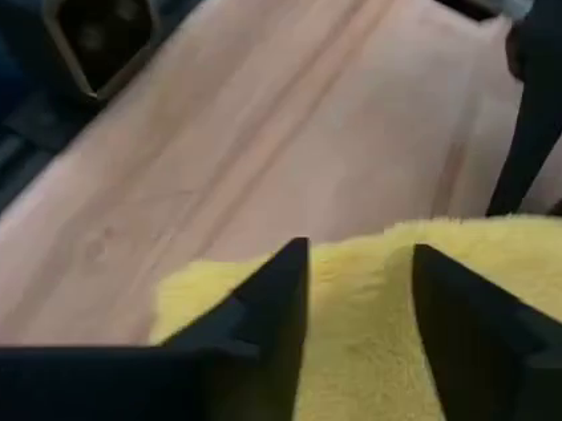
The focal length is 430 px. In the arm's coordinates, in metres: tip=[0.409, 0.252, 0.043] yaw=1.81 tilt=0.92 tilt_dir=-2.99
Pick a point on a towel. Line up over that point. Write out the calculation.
Towel: at (371, 320)
Spot straight below the gripper: (352, 273)
Gap right in the picture ≈ 0.006 m
Gap up in the picture ≈ -0.011 m
Picture right, in the arm's axes = (cos(yaw), sin(yaw)) = (cos(1.81), sin(1.81)) = (-0.237, 0.972)
Picture up, in the arm's axes = (-sin(yaw), cos(yaw)) = (-0.972, -0.237)
Move = gap right × picture right + gap up × picture up = 0.006 × (-0.237, 0.972) + (-0.011) × (-0.972, -0.237) = (0.009, 0.008) m
Target = tip + move = (0.409, 0.252) + (0.009, 0.008) = (0.418, 0.260) m
Distance to move = √(0.009² + 0.008²) = 0.012 m
Lined up already (within 0.02 m)? 0.012 < 0.02, so yes
